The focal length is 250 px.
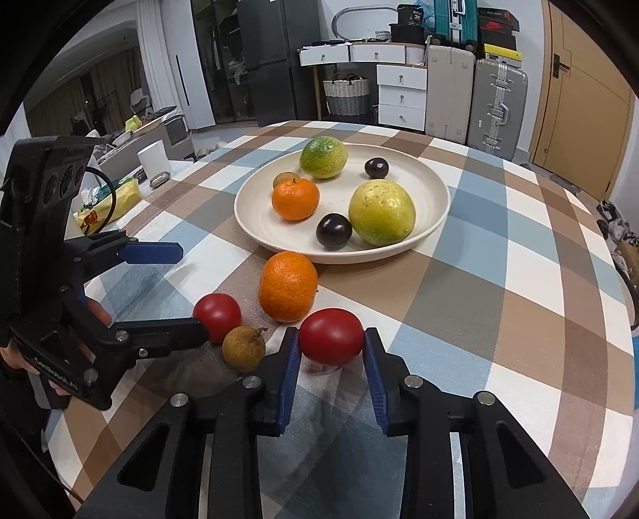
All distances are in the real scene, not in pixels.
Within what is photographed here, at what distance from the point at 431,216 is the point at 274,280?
0.156 meters

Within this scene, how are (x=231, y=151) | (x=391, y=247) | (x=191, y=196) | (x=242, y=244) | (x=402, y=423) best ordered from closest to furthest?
(x=402, y=423) → (x=391, y=247) → (x=242, y=244) → (x=191, y=196) → (x=231, y=151)

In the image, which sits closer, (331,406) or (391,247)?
(331,406)

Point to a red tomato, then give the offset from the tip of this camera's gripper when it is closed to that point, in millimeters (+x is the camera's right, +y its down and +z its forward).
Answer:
(218, 317), offset (-70, -11, 8)

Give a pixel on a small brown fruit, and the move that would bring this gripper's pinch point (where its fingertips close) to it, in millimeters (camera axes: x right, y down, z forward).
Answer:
(244, 347), offset (-50, 4, -2)

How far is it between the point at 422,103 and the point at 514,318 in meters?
1.838

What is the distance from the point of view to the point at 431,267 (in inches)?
7.25

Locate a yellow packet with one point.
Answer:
[108, 205]

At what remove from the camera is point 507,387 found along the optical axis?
11.4 cm

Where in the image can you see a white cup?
(152, 160)

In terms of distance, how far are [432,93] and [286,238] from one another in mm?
1779

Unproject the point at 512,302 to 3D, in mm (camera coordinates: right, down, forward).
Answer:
(143, 21, 154)

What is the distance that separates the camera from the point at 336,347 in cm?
11.1

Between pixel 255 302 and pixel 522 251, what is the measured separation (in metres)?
0.249

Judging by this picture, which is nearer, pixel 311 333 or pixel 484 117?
pixel 311 333

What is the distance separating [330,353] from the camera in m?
0.111

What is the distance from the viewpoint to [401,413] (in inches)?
2.60

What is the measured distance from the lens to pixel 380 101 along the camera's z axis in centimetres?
151.1

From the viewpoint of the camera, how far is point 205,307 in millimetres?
138

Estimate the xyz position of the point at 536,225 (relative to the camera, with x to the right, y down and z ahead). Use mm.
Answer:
(245, -60, 211)

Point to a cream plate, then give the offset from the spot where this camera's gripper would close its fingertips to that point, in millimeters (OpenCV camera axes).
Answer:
[433,192], offset (106, -125, 103)

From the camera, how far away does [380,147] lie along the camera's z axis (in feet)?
0.914
